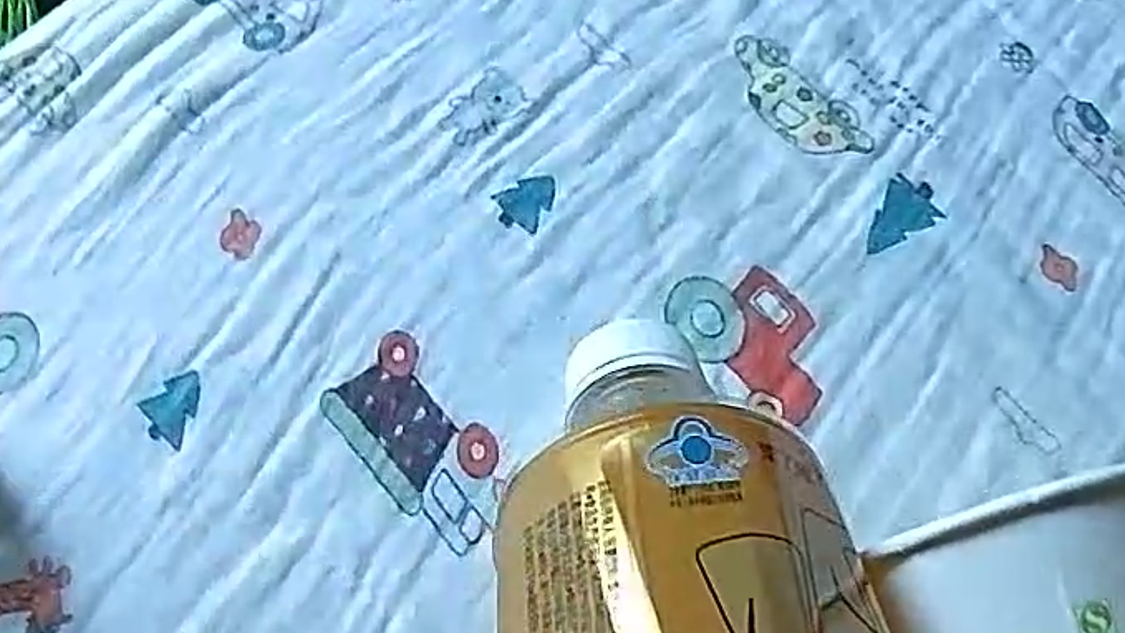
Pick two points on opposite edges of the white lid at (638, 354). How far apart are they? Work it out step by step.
Physical span ~ 2.7 cm
Endpoints: (563, 371), (688, 344)
Span in the image = sqrt((688 - 563)**2 + (371 - 344)**2) = 128 px
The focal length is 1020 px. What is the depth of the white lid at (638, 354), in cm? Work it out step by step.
Distance from the camera = focal length * physical span / span in the image = 1020 * 2.7 / 128 = 21.5 cm
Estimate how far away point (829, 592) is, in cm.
15.6
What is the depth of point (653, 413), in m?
0.172
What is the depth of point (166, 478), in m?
0.213
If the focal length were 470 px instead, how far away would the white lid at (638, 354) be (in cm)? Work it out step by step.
Distance from the camera = focal length * physical span / span in the image = 470 * 2.7 / 128 = 9.9 cm
